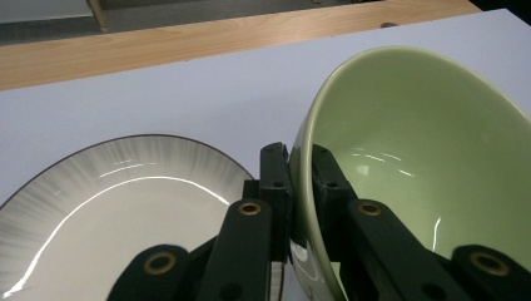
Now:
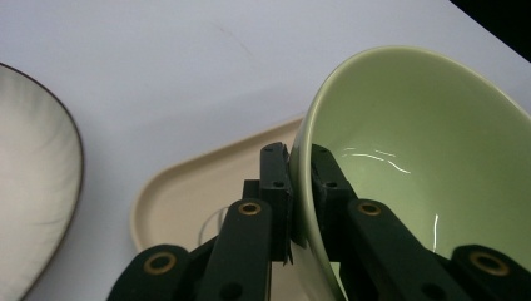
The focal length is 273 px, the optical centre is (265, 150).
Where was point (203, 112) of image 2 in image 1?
hidden
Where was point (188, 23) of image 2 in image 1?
[311, 87]
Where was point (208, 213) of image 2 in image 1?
hidden
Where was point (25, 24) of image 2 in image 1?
[196, 97]
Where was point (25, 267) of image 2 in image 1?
out of view
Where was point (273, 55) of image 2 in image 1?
hidden
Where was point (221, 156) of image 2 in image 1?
hidden
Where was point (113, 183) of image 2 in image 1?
hidden
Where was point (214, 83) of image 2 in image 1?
hidden
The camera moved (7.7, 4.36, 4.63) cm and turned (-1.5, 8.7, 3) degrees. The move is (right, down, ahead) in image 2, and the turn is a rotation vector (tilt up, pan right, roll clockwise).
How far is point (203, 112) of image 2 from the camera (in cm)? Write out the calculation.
Same point in image 1: hidden, so can't triangulate
Depth by eye ≈ 21.3 cm
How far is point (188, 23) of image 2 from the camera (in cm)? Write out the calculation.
Same point in image 1: (311, 87)
Lens distortion: small
Without the rotation = (311, 87) rotated by (1.5, -8.7, -3) degrees = (266, 79)
Parallax in x = 266 − 188 = 78 px
Pixels from centre = 266 − 265 = 1 px
Depth = (focal length × move right − pixels from centre × move ahead) ÷ parallax = (273 × 7.7 − 1 × 4.63) ÷ 78 = (2102.1 − 4.63) ÷ 78 = 2097.47 ÷ 78 = 26.9 cm
